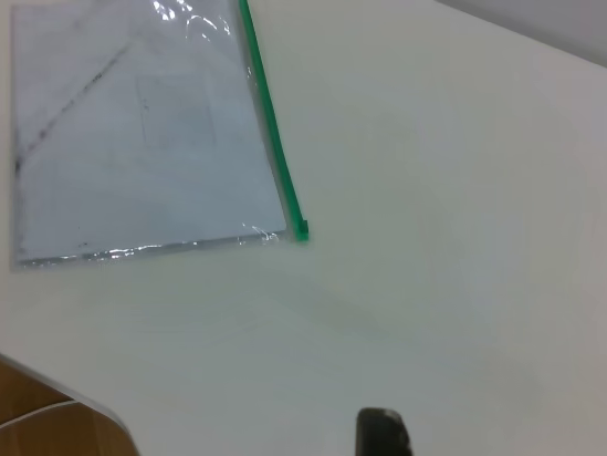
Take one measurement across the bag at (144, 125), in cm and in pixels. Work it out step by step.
Real size: about 22.0 cm
Endpoints: (14, 136), (259, 117)
Size in the image = sqrt((259 - 14)^2 + (136 - 117)^2) = 246 px
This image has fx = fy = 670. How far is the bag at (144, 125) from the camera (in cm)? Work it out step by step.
Depth = focal length * real size / size in the image = 670 * 22.0 / 246 = 59.9 cm
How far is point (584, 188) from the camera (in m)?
0.625
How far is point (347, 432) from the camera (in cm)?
48.1
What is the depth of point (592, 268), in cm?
57.8
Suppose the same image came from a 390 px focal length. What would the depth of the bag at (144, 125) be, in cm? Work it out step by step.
Depth = focal length * real size / size in the image = 390 * 22.0 / 246 = 34.9 cm
